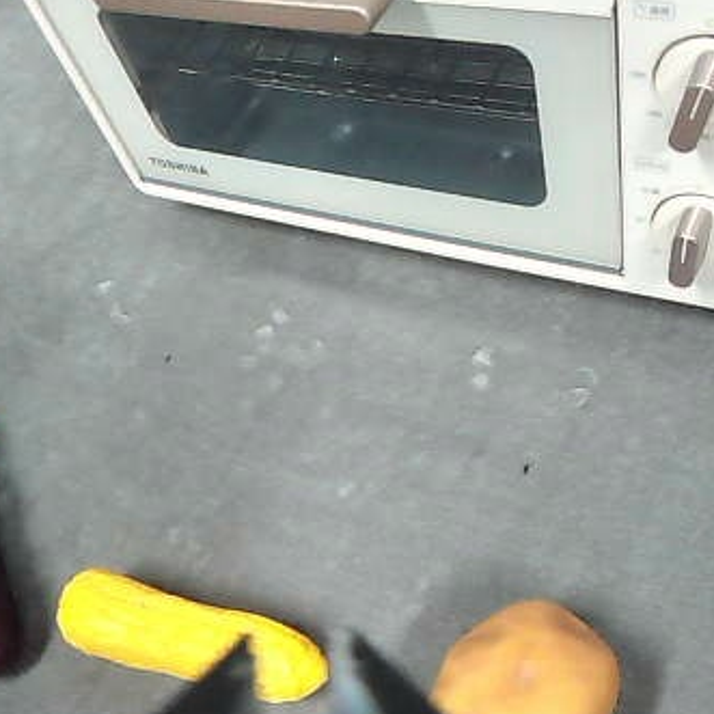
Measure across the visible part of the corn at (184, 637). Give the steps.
Physical span ≈ 13.1 cm
Opposite edges: (58, 601), (325, 679)
Apparent span = √((325 − 58)² + (679 − 601)²) = 278 px
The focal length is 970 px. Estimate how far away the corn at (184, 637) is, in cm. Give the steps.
Depth = focal length × physical span ÷ apparent span = 970 × 13.1 ÷ 278 = 45.7 cm
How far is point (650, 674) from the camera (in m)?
0.398
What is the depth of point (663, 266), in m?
0.432
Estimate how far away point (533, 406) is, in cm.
47.5
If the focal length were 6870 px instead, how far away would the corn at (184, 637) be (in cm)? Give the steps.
Depth = focal length × physical span ÷ apparent span = 6870 × 13.1 ÷ 278 = 323.7 cm
